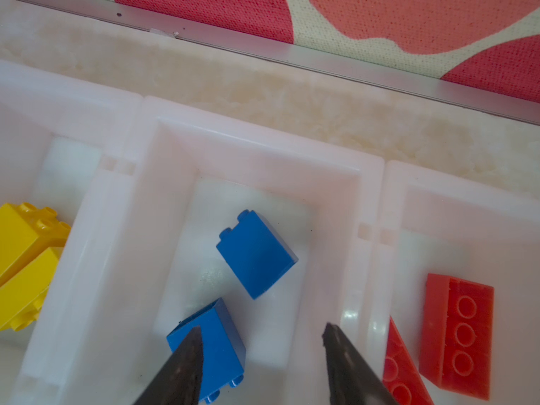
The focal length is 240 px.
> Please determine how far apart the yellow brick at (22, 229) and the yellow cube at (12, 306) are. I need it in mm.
It's about 42 mm.
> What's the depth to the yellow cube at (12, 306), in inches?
It's roughly 5.5 in from the lens.
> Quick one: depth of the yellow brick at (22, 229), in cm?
Maybe 14.8 cm.
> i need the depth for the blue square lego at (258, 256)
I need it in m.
Roughly 0.146 m from the viewpoint.
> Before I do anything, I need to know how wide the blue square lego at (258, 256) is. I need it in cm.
Just about 3.4 cm.
